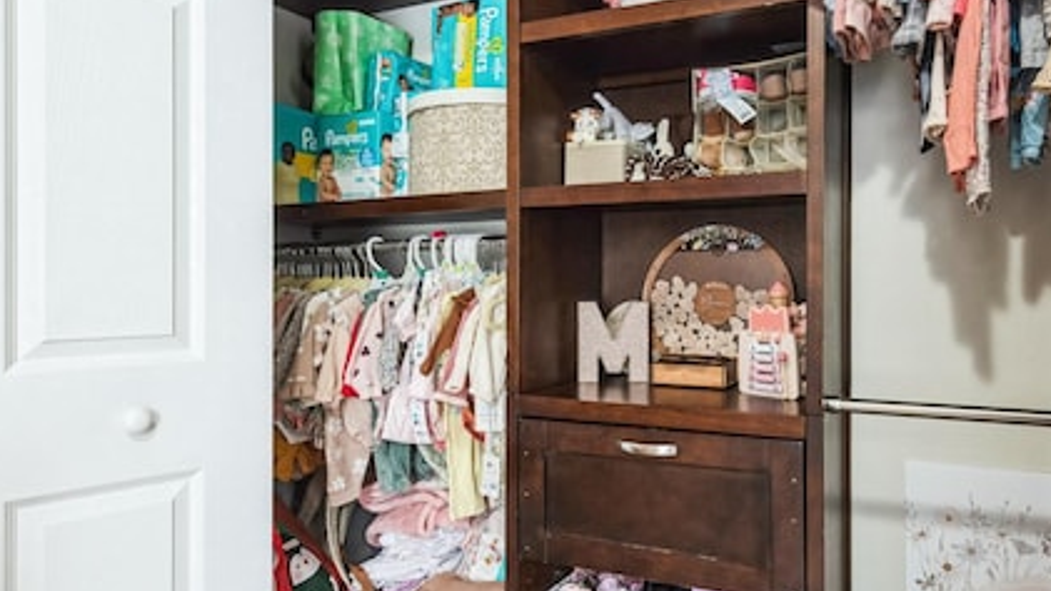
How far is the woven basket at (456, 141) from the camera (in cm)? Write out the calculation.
Edge pixels: (454, 88), (454, 193)
Actual span ≈ 23.6 cm
Span in pixels = 193 - 88 = 105 px
Focal length ≈ 760 px
Distance = focal length * actual span / span in pixels = 760 * 23.6 / 105 = 170.8 cm
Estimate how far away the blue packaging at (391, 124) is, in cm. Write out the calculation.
Edge pixels: (408, 56), (379, 193)
Actual span ≈ 34.9 cm
Span in pixels = sqrt((408 - 379)^2 + (193 - 56)^2) = 140 px
Distance = focal length * actual span / span in pixels = 760 * 34.9 / 140 = 189.5 cm
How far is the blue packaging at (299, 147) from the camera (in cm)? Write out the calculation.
Edge pixels: (295, 106), (297, 204)
Actual span ≈ 25.2 cm
Span in pixels = sqrt((297 - 295)^2 + (204 - 106)^2) = 98 px
Distance = focal length * actual span / span in pixels = 760 * 25.2 / 98 = 195.4 cm
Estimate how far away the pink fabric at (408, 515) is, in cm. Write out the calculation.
Edge pixels: (366, 539), (455, 519)
Actual span ≈ 23.5 cm
Span in pixels = sqrt((455 - 366)^2 + (539 - 519)^2) = 91 px
Distance = focal length * actual span / span in pixels = 760 * 23.5 / 91 = 196.3 cm
